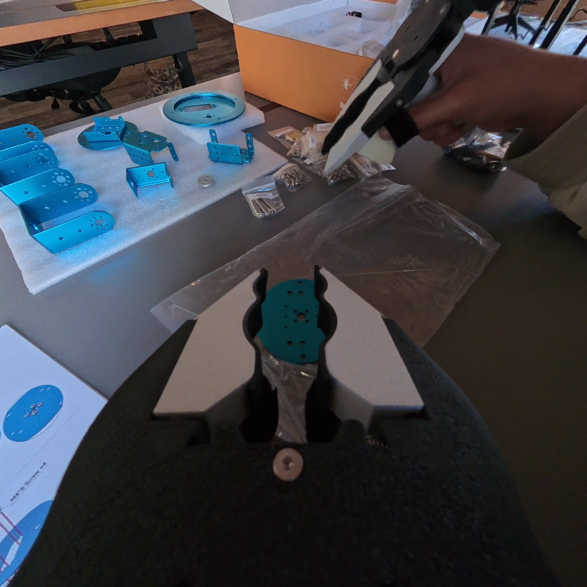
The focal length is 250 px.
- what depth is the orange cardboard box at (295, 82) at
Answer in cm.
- Approx. 38.4 cm.
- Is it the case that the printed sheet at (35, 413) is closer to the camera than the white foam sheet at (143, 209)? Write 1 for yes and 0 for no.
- 1
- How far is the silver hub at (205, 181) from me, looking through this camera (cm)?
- Approx. 30.2 cm.
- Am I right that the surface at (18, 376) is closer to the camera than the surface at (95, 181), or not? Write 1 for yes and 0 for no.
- 1
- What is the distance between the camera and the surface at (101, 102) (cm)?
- Approx. 149.1 cm.
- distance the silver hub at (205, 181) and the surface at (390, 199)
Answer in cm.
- Approx. 22.6 cm.
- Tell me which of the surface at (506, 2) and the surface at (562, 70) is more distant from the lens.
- The surface at (506, 2).
